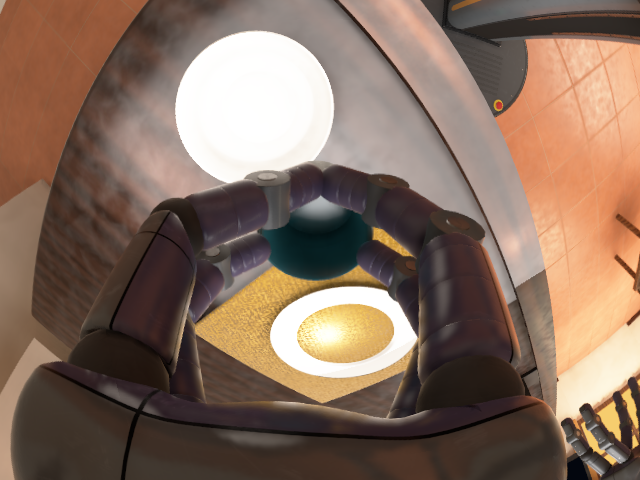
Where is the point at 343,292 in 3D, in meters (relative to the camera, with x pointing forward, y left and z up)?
(0.462, -0.039, -0.087)

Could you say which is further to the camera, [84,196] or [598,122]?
[598,122]

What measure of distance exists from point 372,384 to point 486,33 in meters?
1.178

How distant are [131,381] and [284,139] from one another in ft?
1.101

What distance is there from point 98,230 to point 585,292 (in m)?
3.419

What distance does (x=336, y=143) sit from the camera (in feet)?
1.147

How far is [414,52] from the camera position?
0.266 metres

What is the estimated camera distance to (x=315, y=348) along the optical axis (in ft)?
1.843

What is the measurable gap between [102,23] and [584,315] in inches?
184.67

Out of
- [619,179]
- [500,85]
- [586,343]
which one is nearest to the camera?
[500,85]

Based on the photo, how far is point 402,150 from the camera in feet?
1.159

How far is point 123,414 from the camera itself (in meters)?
0.026

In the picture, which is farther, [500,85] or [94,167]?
[500,85]

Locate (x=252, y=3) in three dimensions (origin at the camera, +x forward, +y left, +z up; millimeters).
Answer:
(247, 81, 284)

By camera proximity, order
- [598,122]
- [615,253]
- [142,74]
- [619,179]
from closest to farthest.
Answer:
1. [142,74]
2. [598,122]
3. [619,179]
4. [615,253]

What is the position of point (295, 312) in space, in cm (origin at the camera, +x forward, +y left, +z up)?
(48.9, 4.4, -12.9)

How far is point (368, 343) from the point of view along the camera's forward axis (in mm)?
554

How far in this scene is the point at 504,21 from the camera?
48.9 cm

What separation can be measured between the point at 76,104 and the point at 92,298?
132.0 centimetres

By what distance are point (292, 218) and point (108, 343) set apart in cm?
17.9

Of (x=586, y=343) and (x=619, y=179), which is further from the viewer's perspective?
(x=586, y=343)

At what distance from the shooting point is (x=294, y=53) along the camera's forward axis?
0.257 metres

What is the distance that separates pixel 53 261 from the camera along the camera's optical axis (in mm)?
460
